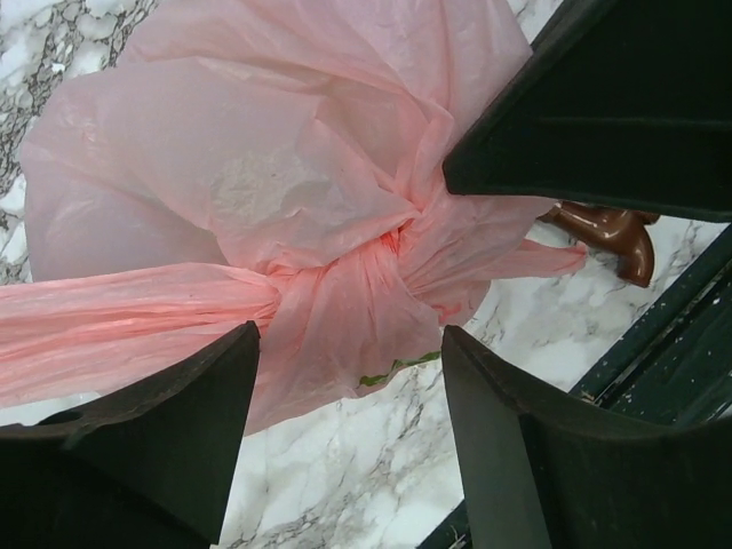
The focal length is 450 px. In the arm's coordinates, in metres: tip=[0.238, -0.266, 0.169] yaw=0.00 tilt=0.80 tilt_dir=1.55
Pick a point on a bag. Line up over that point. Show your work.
Bag: at (237, 176)
Spot straight below the gripper: (350, 333)
Gap right in the image ≈ -0.037 m
Gap up in the image ≈ 0.053 m
Image right, in the arm's axes = (cos(yaw), sin(yaw)) = (cos(0.00), sin(0.00)) = (1.000, 0.000)
Image up, in the arm's axes = (-sin(yaw), cos(yaw)) = (0.000, 1.000)
Move = gap right × image right + gap up × image up = -0.037 × (1.000, 0.000) + 0.053 × (0.000, 1.000) = (-0.037, 0.053) m
Target = tip + move = (0.238, -0.266) + (-0.037, 0.053) = (0.201, -0.213) m
Distance to move = √((-0.037)² + 0.053²) = 0.065 m
Lined up to begin with (within 0.02 m)? 0.065 ≥ 0.02, so no
